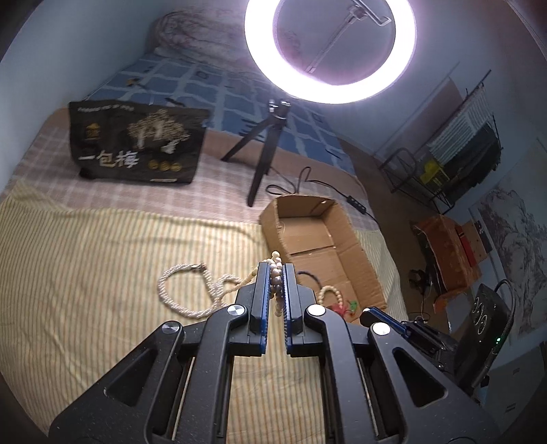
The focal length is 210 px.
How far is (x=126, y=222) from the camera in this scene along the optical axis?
0.263 metres

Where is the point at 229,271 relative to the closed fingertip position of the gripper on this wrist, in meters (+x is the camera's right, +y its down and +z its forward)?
(-0.067, 0.049, 0.178)

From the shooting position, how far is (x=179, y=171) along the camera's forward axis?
1.066 feet

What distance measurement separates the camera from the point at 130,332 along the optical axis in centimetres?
18.9

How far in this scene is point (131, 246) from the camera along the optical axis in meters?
0.250

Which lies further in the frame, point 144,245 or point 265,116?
point 265,116

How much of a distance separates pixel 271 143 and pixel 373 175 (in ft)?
5.632

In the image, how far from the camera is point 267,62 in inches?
9.11

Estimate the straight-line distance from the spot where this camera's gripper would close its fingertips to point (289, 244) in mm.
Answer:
254

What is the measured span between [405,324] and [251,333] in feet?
0.679

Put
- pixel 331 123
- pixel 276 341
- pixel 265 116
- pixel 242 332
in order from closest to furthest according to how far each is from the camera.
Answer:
pixel 242 332 < pixel 276 341 < pixel 265 116 < pixel 331 123

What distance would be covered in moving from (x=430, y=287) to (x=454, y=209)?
212.4 centimetres

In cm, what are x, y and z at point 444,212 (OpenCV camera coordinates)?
(258.2, -4.5, 243.7)

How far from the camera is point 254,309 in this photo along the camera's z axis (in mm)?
76

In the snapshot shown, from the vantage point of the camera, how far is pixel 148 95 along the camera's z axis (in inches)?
18.81

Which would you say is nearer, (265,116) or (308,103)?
(265,116)

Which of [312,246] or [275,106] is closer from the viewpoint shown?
[275,106]

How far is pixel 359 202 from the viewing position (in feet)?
2.000

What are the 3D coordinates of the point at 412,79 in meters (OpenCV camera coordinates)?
(1.263, -1.245, 1.303)

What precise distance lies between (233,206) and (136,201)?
0.177 meters

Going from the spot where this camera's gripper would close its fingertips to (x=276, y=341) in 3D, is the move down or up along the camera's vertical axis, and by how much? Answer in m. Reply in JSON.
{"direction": "down", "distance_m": 0.153}

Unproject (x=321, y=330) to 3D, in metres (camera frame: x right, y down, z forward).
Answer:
(0.017, 0.041, 0.066)

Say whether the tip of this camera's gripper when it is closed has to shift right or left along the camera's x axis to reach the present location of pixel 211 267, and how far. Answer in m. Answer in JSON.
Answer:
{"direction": "left", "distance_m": 0.093}

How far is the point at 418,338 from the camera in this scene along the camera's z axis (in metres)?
0.167

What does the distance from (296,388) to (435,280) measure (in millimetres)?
1683

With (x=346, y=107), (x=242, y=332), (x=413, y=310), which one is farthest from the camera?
(x=346, y=107)

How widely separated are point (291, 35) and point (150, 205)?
33.1cm
